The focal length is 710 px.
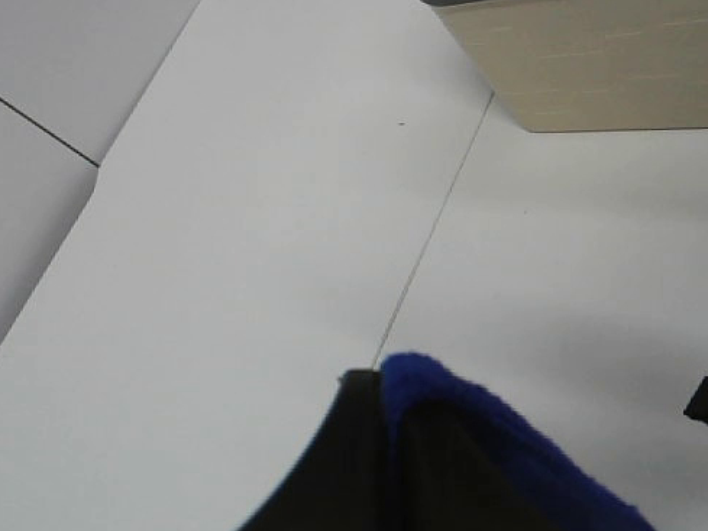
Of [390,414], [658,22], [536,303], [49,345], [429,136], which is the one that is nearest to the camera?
[390,414]

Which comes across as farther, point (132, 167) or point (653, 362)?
point (132, 167)

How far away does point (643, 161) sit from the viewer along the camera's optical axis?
0.605 meters

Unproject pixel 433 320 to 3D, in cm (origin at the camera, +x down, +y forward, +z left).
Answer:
(5.0, 64.7, -7.2)

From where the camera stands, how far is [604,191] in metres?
0.613

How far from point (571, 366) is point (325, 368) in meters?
0.236

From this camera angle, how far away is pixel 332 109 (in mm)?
851

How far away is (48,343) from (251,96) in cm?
40.9

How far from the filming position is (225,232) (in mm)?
853

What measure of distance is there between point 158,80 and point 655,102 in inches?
30.02

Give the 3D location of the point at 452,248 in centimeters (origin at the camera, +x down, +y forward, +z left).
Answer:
(-1.6, 67.1, -9.3)

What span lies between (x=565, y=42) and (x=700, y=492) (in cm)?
33.5

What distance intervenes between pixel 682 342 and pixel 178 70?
0.822 meters

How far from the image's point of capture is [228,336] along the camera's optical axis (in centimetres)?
77.6

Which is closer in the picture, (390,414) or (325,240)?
(390,414)

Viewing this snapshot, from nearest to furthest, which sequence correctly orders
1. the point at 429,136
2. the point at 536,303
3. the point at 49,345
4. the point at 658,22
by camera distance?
1. the point at 658,22
2. the point at 536,303
3. the point at 429,136
4. the point at 49,345

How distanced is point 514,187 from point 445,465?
0.601m

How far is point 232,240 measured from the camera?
2.759 feet

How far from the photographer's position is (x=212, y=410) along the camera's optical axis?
742 millimetres

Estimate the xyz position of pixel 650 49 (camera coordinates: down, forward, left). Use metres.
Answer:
(-0.159, 0.516, -0.219)

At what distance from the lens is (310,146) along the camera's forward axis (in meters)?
0.841

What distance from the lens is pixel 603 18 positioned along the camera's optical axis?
498 millimetres

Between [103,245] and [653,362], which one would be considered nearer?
[653,362]
